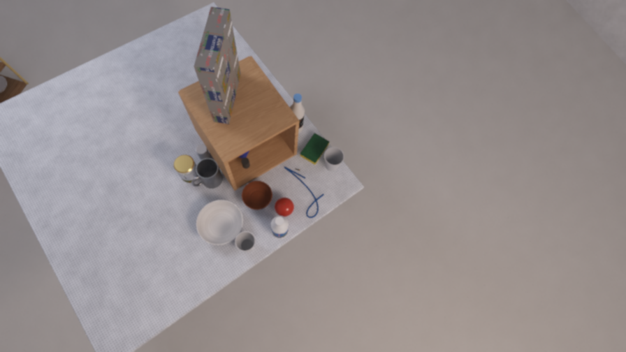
distance the bowl at (257, 195) to the cylinder at (202, 151): 0.3 m.
nearest to cam (the box at (219, 65)|the mug at (207, 171)): The box.
proximity winner the point at (607, 310) vs the bowl at (257, 195): The bowl at (257, 195).
straight-line distance the box at (219, 65) to the mug at (207, 171): 0.6 m.
the cylinder at (202, 151) depth: 1.4 m.
